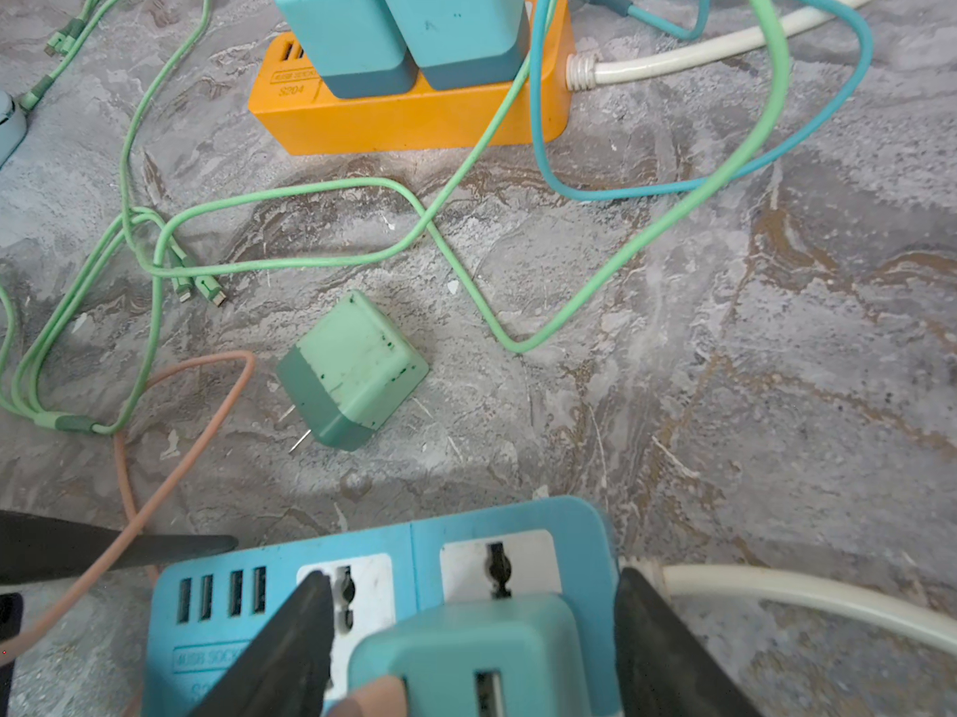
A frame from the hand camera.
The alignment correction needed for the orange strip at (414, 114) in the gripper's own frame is 2.9 cm left and 8.1 cm up.
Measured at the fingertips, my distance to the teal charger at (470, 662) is 1.2 cm.
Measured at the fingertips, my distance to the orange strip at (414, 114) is 18.3 cm.
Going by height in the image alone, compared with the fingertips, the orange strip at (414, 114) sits higher.
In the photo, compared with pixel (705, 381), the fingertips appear lower.
